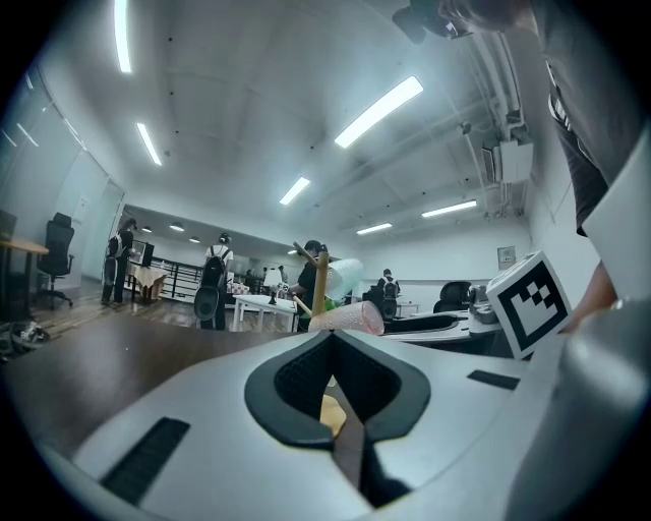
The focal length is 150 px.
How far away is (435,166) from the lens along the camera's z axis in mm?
2440

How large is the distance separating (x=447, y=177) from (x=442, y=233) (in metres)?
2.012

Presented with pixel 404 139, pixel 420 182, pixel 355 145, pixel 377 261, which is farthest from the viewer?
pixel 377 261

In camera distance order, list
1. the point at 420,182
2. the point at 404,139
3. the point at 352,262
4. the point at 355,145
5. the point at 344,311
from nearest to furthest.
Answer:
the point at 344,311 → the point at 352,262 → the point at 404,139 → the point at 355,145 → the point at 420,182

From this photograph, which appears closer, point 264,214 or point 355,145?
point 355,145

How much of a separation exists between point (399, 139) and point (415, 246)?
3488 mm

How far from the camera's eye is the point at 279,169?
11.123ft

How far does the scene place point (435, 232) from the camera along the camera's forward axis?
4228mm

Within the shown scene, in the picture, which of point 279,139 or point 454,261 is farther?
point 454,261

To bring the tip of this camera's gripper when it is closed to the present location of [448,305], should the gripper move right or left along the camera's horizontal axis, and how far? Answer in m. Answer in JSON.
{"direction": "right", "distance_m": 0.910}

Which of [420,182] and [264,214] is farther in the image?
[264,214]

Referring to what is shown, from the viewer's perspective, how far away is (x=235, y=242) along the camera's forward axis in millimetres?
4946

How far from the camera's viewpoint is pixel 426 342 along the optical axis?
0.391 feet

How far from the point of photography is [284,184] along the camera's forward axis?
12.926ft

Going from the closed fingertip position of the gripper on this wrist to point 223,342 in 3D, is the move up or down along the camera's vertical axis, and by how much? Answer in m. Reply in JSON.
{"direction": "down", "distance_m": 0.283}

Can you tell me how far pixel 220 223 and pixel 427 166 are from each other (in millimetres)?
5137

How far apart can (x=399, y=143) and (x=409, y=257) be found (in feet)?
11.818

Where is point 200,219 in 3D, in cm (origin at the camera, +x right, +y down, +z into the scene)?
(-335.0, -100.3, 332.3)

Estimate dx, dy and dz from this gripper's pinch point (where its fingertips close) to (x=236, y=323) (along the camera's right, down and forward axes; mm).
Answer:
(-1111, 746, 1506)

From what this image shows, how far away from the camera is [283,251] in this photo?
5.914 metres

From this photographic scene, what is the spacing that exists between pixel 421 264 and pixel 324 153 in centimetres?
419.5

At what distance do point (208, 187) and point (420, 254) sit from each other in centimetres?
662.6

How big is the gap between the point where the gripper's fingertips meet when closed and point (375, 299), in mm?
2193

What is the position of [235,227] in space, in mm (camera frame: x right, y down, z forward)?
(-2566, -829, 3864)

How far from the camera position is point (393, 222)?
4806 millimetres

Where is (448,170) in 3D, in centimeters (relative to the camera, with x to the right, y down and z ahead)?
(246.5, -178.1, 242.0)

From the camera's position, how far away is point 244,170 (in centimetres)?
336.7
